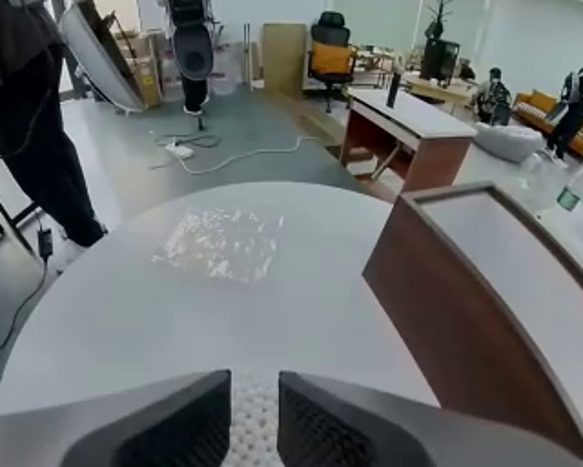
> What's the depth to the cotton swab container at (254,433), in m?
~0.160 m
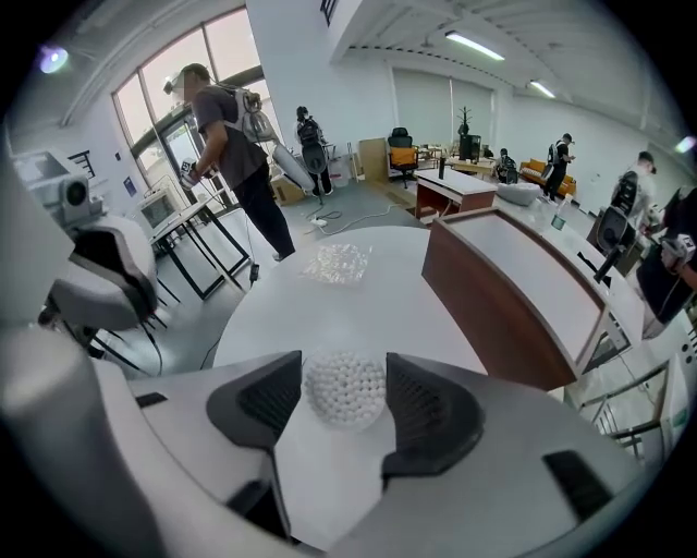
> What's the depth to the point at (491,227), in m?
~0.165 m
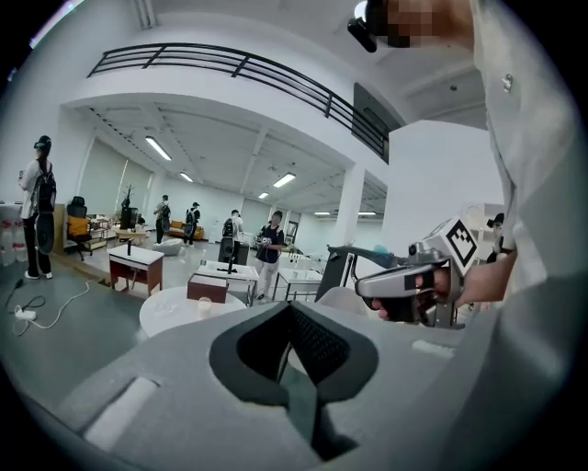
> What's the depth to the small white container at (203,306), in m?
~0.475 m
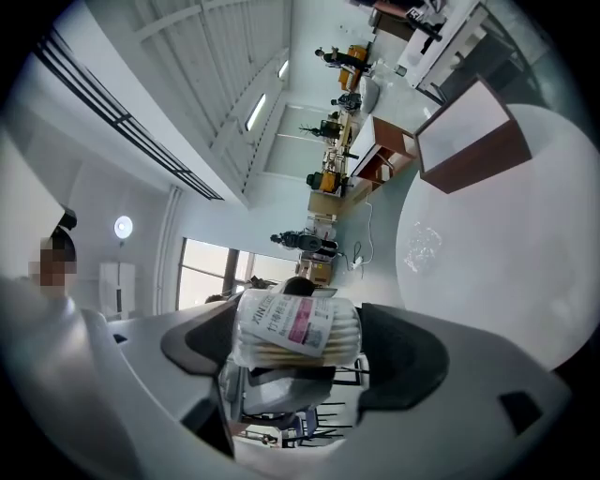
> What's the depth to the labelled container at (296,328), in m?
~0.069 m
